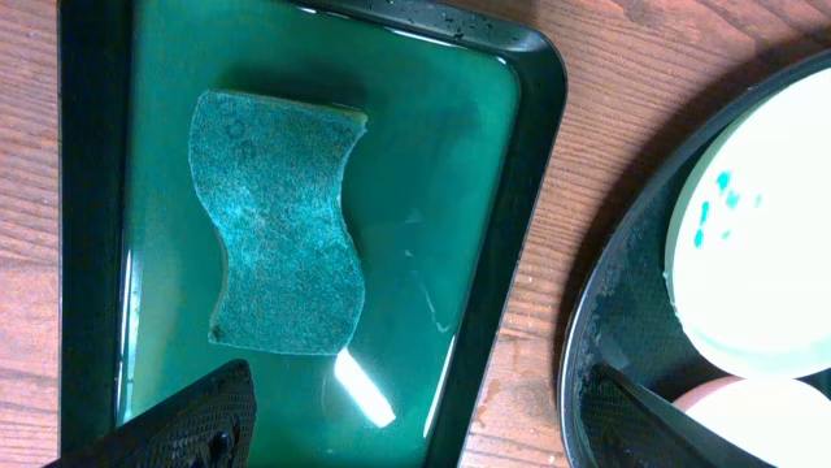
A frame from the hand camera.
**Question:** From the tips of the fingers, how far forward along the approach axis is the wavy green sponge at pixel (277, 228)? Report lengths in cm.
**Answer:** 9.3 cm.

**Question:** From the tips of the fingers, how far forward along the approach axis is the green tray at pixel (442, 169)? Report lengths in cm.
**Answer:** 13.5 cm.

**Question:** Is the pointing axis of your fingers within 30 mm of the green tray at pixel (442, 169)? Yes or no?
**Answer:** Yes.

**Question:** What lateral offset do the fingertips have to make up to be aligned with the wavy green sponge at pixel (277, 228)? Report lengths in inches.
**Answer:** Left by 2.4 in.

